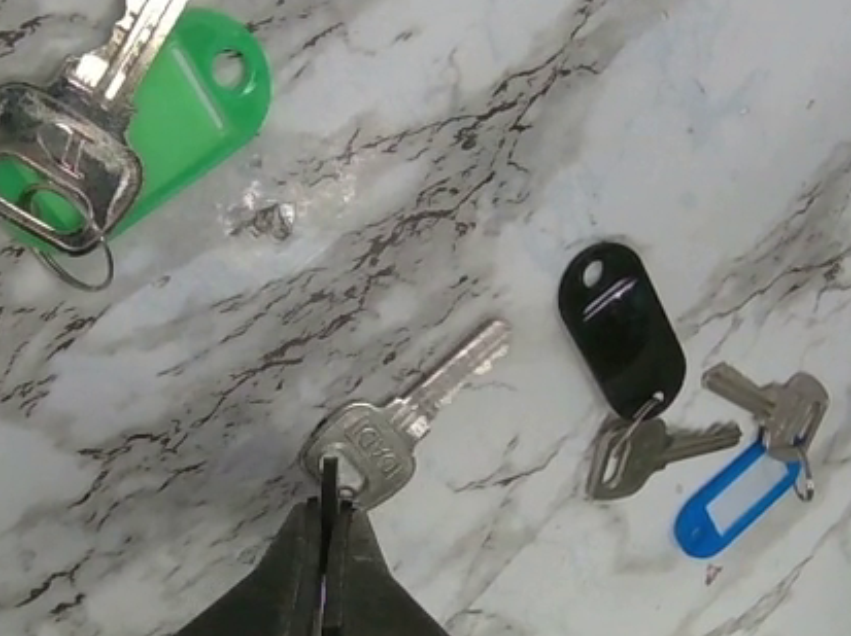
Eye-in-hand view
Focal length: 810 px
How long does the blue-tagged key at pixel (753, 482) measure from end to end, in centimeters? I'd put the blue-tagged key at pixel (753, 482) at 3.8 cm.
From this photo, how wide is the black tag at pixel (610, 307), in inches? 0.9 in wide.
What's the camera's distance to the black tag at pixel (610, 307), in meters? I'd say 0.181 m.
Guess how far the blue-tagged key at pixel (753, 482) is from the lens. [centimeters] It's roughly 23.5 cm from the lens.
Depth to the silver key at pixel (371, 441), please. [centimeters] It's about 17.3 cm away.
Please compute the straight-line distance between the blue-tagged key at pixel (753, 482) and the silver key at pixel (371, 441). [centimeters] I get 12.9 cm.
